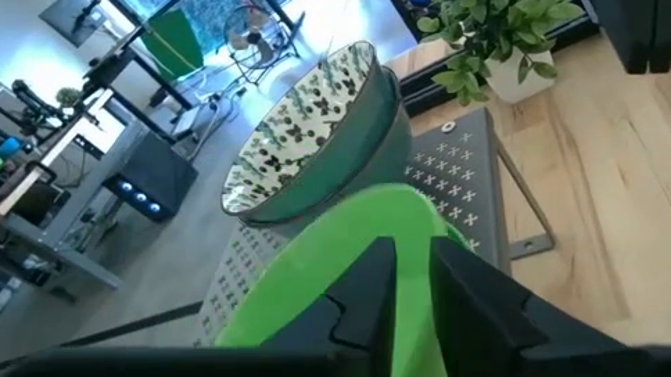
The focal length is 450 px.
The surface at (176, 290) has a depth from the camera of 2.5 m.
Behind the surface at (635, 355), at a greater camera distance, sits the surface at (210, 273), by 2.4 m.
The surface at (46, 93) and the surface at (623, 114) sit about 4.2 m from each other.
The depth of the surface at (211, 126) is 4.1 m.
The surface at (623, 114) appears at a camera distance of 0.4 m.
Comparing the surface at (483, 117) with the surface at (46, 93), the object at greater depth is the surface at (46, 93).
